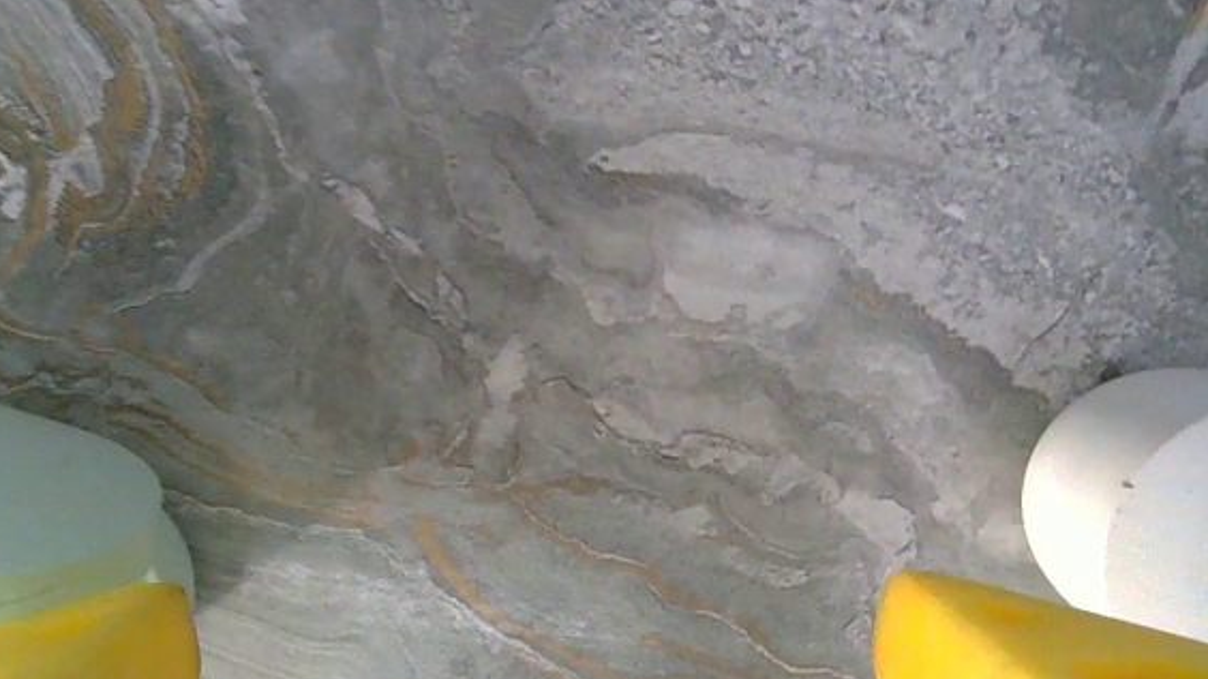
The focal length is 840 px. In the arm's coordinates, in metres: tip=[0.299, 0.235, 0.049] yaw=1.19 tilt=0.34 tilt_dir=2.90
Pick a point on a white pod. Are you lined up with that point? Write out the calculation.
White pod: pixel (1125, 495)
Going straight down, the gripper lands at: (546, 512)
Error right in the image: about 0.072 m
Error up in the image: about 0.009 m
Image right, in the arm's axes = (cos(yaw), sin(yaw)) = (cos(1.19), sin(1.19)) = (0.372, 0.928)
Image up, in the arm's axes = (-sin(yaw), cos(yaw)) = (-0.928, 0.372)
Move = error right * image right + error up * image up = 0.072 * (0.372, 0.928) + 0.009 * (-0.928, 0.372) = (0.018, 0.070) m
Goal = tip + move = (0.299, 0.235) + (0.018, 0.070) = (0.317, 0.305) m
Distance to move = sqrt(0.018^2 + 0.070^2) = 0.072 m
Lined up (within 0.02 m)? 0.072 >= 0.02, so no
